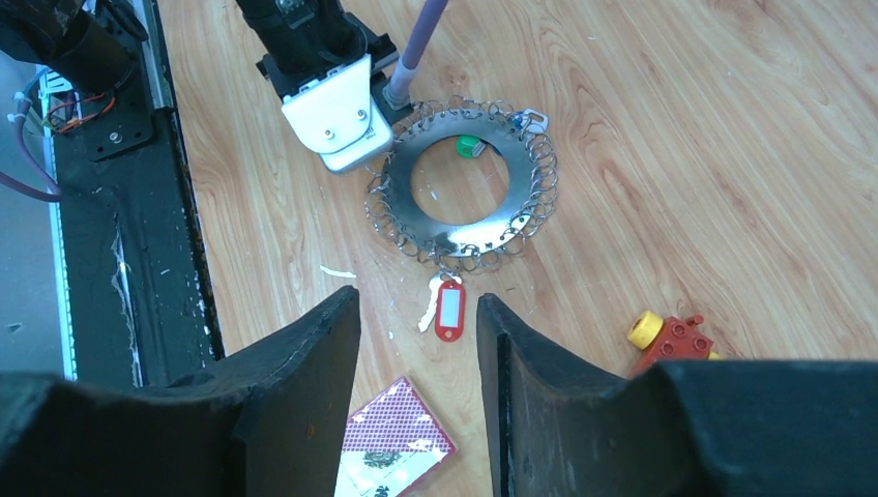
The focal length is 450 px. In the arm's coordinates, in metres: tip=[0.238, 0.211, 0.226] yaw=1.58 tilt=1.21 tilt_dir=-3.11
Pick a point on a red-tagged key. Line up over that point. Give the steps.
Red-tagged key: pixel (449, 309)
Spot straight below the gripper: (447, 357)
Error right in the picture ~ 0.003 m
Error up in the picture ~ 0.038 m
Picture right, in the arm's axes = (cos(yaw), sin(yaw)) = (cos(1.58), sin(1.58)) = (-0.009, 1.000)
Picture up, in the arm's axes = (-sin(yaw), cos(yaw)) = (-1.000, -0.009)
Move = error right * picture right + error up * picture up = 0.003 * (-0.009, 1.000) + 0.038 * (-1.000, -0.009) = (-0.038, 0.003) m
Goal = tip + move = (0.238, 0.211) + (-0.038, 0.003) = (0.200, 0.214) m
Length of the move = sqrt((-0.038)**2 + 0.003**2) = 0.038 m
Lined up to begin with (within 0.02 m)? 0.038 >= 0.02, so no
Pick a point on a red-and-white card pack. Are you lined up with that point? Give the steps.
Red-and-white card pack: pixel (399, 440)
Spot straight below the gripper: (447, 357)
Error right in the picture ~ -0.034 m
Error up in the picture ~ -0.059 m
Picture right, in the arm's axes = (cos(yaw), sin(yaw)) = (cos(1.58), sin(1.58)) = (-0.009, 1.000)
Picture up, in the arm's axes = (-sin(yaw), cos(yaw)) = (-1.000, -0.009)
Move = error right * picture right + error up * picture up = -0.034 * (-0.009, 1.000) + (-0.059) * (-1.000, -0.009) = (0.059, -0.033) m
Goal = tip + move = (0.238, 0.211) + (0.059, -0.033) = (0.297, 0.178) m
Length of the move = sqrt(0.059**2 + (-0.033)**2) = 0.068 m
Lined up (within 0.02 m)? 0.068 >= 0.02, so no
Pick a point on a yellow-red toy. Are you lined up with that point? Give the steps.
Yellow-red toy: pixel (668, 333)
Spot straight below the gripper: (447, 357)
Error right in the picture ~ 0.157 m
Error up in the picture ~ 0.011 m
Picture right, in the arm's axes = (cos(yaw), sin(yaw)) = (cos(1.58), sin(1.58)) = (-0.009, 1.000)
Picture up, in the arm's axes = (-sin(yaw), cos(yaw)) = (-1.000, -0.009)
Move = error right * picture right + error up * picture up = 0.157 * (-0.009, 1.000) + 0.011 * (-1.000, -0.009) = (-0.012, 0.157) m
Goal = tip + move = (0.238, 0.211) + (-0.012, 0.157) = (0.226, 0.368) m
Length of the move = sqrt((-0.012)**2 + 0.157**2) = 0.157 m
Lined up (within 0.02 m)? 0.157 >= 0.02, so no
